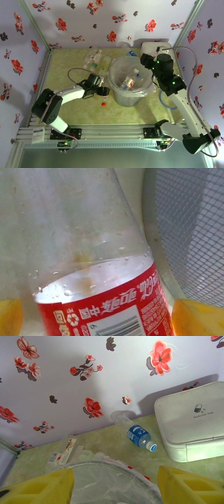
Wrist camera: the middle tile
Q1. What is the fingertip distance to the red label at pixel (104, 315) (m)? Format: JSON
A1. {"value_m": 0.020}

